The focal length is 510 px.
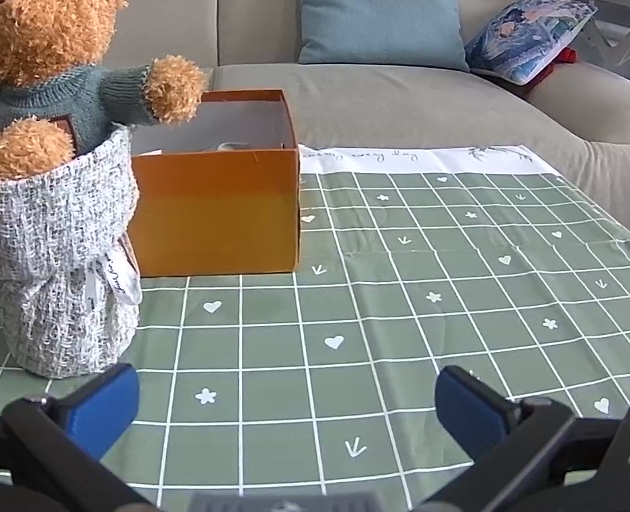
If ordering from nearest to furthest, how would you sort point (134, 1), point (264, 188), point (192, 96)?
point (192, 96)
point (264, 188)
point (134, 1)

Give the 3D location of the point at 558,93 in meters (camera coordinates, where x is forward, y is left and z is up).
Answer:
(1.034, -0.564, 0.369)

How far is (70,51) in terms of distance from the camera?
275 mm

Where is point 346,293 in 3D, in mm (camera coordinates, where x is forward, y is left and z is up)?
(430, -27, -32)

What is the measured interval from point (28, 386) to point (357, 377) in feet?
0.781

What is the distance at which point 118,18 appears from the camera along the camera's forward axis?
121.1 centimetres

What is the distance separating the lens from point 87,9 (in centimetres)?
27.2

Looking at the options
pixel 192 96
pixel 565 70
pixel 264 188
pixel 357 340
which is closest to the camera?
pixel 192 96

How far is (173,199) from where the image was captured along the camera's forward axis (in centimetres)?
40.0

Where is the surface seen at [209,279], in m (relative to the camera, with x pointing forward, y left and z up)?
(0.442, 0.092, -0.021)

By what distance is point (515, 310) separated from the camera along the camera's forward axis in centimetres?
41.4

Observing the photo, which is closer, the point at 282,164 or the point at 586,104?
the point at 282,164

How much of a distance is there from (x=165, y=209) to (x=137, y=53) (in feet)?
3.420

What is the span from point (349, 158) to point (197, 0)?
870 millimetres

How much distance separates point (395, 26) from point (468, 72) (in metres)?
0.232

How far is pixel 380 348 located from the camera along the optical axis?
1.225 ft

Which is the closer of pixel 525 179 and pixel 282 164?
pixel 282 164

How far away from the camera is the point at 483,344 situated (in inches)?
14.87

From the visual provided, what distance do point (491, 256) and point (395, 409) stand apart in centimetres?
22.9

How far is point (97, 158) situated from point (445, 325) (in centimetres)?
28.5

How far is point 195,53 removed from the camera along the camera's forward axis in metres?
1.265

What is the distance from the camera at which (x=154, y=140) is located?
1.896ft

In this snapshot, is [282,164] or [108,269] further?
[282,164]
